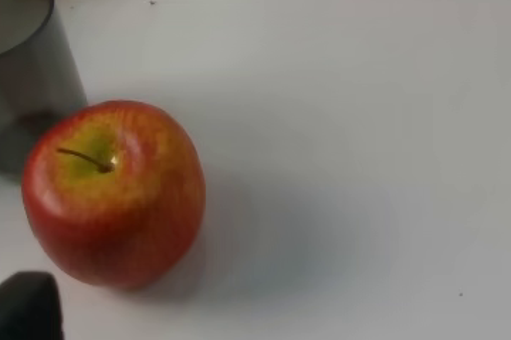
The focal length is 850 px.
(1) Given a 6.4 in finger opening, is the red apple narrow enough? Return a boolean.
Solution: True
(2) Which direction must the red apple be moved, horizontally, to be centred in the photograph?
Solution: right
